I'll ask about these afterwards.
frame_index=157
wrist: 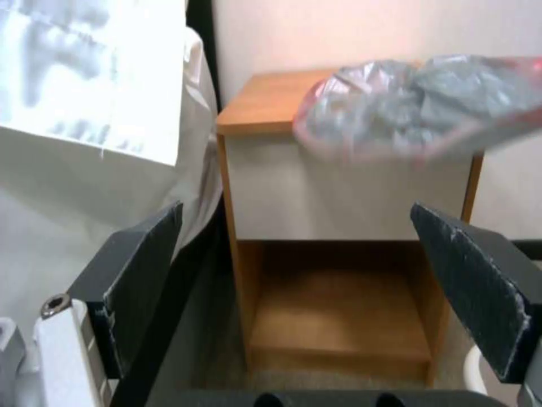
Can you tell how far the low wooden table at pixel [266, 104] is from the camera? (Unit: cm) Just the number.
46
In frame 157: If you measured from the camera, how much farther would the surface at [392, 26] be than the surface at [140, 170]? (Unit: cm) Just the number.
38
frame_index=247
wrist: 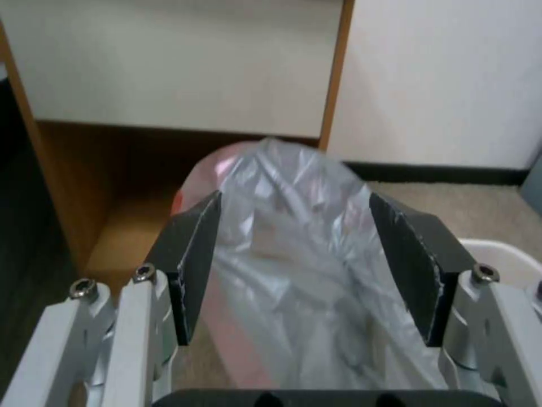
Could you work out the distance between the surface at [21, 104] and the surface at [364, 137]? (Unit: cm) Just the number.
73
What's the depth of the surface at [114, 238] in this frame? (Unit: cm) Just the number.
51
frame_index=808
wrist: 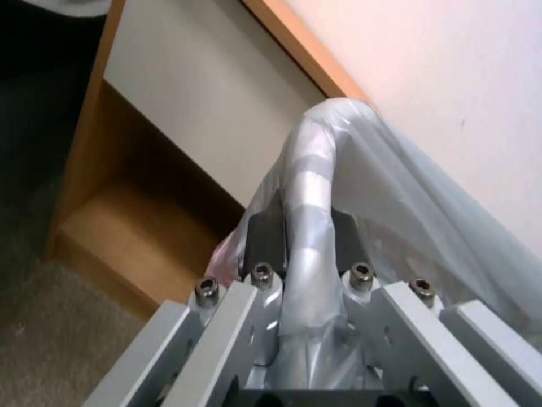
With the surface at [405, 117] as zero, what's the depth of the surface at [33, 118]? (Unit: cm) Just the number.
-15
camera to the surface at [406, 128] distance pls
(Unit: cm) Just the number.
63
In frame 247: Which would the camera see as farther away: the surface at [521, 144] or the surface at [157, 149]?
surface at [521, 144]
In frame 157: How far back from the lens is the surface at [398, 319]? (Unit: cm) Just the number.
61
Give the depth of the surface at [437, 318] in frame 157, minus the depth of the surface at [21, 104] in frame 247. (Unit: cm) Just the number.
20
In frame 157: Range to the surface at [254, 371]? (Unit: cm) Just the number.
62
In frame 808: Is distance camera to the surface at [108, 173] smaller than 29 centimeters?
no
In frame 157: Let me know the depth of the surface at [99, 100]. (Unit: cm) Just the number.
16
